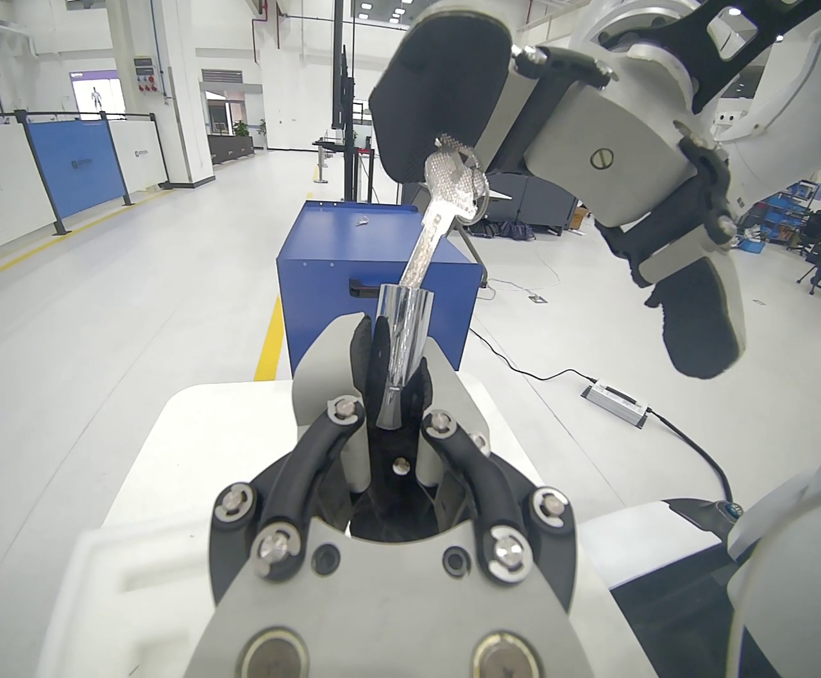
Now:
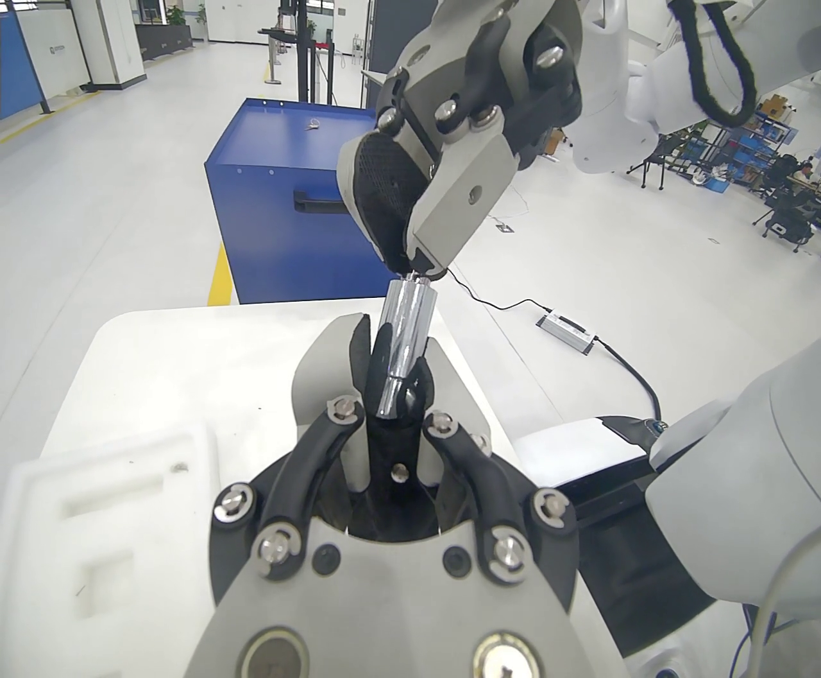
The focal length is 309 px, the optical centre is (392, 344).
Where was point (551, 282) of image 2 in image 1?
[592, 351]
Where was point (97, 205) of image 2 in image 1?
[166, 284]
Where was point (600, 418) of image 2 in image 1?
[666, 502]
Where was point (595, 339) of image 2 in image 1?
[648, 411]
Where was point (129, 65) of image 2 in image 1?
[201, 167]
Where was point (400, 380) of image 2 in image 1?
moved
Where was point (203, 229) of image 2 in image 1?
[256, 306]
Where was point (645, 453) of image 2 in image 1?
[721, 541]
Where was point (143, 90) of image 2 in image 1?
[212, 188]
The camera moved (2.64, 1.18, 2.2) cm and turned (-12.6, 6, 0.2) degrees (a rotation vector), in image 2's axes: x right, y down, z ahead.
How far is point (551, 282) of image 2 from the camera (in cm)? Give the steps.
Match in image 1: (592, 351)
Lens distortion: small
With the camera's turn undone = (592, 351) rotated by (12.6, -6, -0.2) degrees = (552, 283)
Shift in x = 552 − 551 = 1 px, too small to triangulate
Estimated depth ≈ 204.1 cm
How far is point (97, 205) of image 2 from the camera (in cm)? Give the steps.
Match in image 1: (166, 284)
Lens distortion: too large to triangulate
Estimated depth ≈ 184.3 cm
